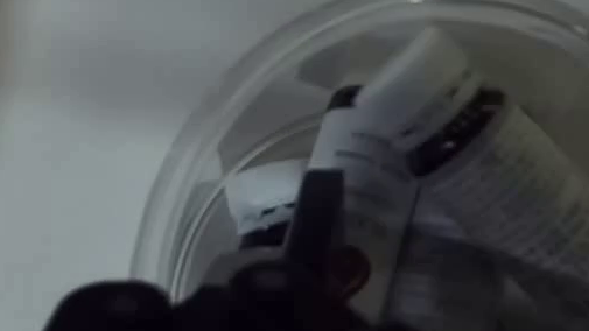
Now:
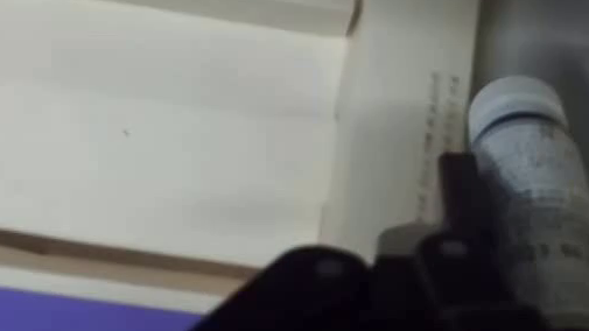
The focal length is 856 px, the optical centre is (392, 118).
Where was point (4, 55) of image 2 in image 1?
out of view
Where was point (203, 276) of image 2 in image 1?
out of view
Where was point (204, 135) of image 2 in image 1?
out of view
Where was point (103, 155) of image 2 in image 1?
out of view
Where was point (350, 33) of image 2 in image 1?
out of view
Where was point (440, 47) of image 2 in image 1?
out of view
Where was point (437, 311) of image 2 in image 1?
on the gripper
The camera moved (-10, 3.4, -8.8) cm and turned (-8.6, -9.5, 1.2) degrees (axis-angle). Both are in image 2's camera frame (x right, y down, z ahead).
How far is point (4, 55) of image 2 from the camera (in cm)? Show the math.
In image 1: out of view, so can't triangulate
Depth by eye ≈ 26.3 cm
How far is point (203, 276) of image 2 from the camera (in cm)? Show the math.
In image 1: out of view, so can't triangulate
Depth by eye ≈ 26.4 cm
